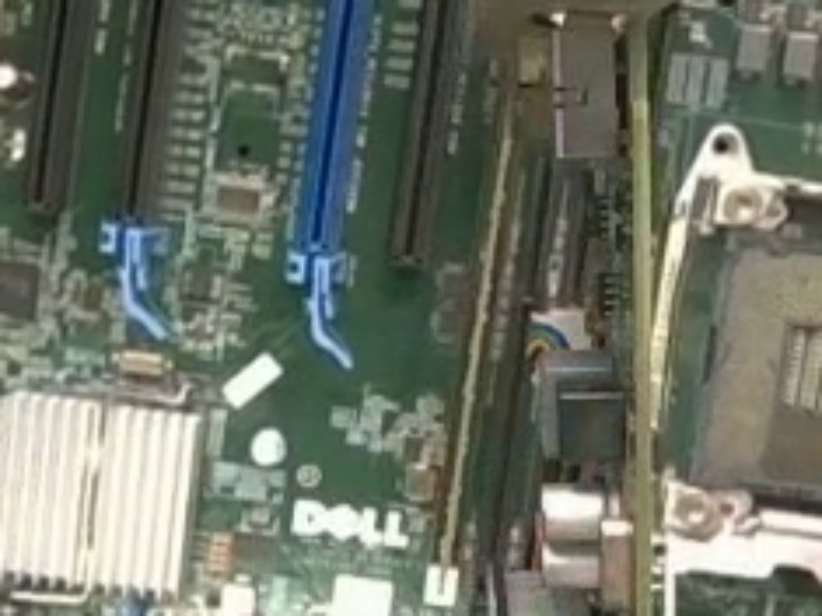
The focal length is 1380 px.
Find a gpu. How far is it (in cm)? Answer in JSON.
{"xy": [582, 236], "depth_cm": 31.0}
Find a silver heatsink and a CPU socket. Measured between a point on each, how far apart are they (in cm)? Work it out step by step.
Silver heatsink: pixel (89, 491), depth ≈ 30.4 cm
CPU socket: pixel (820, 358), depth ≈ 31.5 cm
Difference in the image plane ≈ 16.6 cm
Depth difference = 31.5 - 30.4 = 1.1 cm
Distance = √(difference in the image plane² + depth difference²) = √(16.6² + 1.1²) = 16.6 cm
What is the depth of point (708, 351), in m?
0.31
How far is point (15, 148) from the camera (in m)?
0.31
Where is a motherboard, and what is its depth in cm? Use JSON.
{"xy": [208, 337], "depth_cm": 31.1}
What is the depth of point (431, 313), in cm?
31.2
